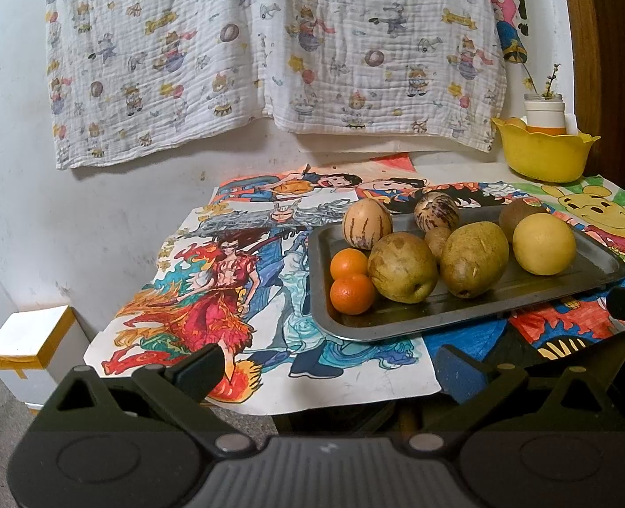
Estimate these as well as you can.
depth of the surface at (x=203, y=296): 11.8 in
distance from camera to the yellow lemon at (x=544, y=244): 9.0 in
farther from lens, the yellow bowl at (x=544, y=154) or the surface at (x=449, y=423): the yellow bowl at (x=544, y=154)
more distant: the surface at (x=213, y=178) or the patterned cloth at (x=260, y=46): the surface at (x=213, y=178)
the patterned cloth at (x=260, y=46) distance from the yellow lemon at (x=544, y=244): 21.2 in
